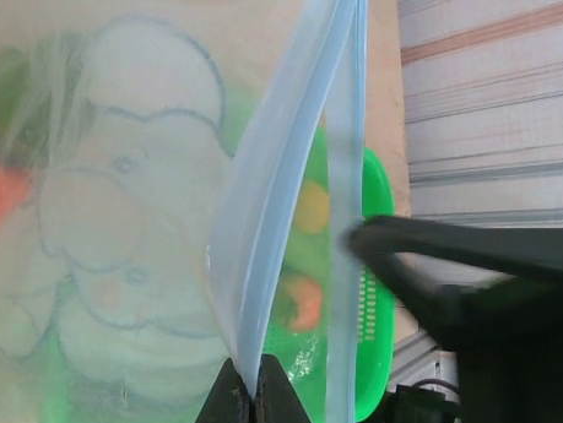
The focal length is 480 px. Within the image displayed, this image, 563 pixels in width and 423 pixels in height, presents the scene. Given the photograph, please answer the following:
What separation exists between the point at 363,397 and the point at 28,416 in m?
0.315

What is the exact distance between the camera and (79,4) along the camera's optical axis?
0.339 meters

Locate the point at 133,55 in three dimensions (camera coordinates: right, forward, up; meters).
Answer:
(-0.115, 0.362, 0.121)

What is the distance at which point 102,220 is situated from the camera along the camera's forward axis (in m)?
0.319

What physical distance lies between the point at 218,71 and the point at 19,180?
0.653ft

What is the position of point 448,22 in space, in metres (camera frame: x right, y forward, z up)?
(0.280, 0.828, 0.319)

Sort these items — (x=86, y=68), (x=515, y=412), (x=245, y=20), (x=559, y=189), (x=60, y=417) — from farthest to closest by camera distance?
(x=559, y=189) > (x=245, y=20) > (x=86, y=68) > (x=60, y=417) > (x=515, y=412)

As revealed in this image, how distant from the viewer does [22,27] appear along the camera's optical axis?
12.04 inches

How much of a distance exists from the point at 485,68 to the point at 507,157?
150 mm

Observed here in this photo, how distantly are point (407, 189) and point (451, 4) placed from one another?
32.2 cm

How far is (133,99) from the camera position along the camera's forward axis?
355mm

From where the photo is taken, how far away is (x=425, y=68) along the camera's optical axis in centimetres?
85.5

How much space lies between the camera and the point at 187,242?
1.162 feet

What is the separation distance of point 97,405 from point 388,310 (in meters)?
0.318

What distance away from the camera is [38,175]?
0.977 feet

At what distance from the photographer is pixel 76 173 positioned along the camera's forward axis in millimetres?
314

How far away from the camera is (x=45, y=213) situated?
29.5 centimetres

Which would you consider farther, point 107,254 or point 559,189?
point 559,189

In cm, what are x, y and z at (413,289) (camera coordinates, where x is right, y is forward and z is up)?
(4.0, 14.9, -2.4)

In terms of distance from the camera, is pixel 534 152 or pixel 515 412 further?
pixel 534 152

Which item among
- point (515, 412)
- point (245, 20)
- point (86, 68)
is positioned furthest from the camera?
point (245, 20)

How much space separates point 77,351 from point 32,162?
125mm

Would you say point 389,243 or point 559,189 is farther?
point 559,189
